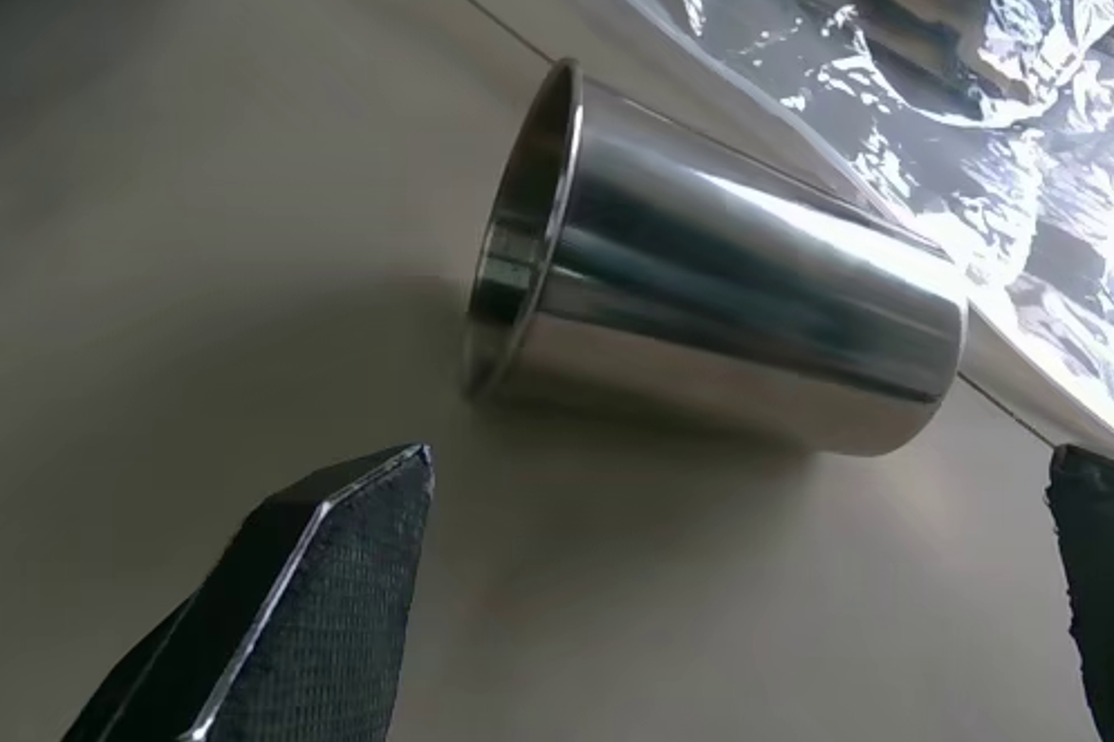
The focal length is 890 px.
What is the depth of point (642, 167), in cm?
13.1
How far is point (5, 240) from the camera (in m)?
0.146
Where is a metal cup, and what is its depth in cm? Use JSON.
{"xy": [662, 272], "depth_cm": 13.8}
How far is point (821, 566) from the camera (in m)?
0.168
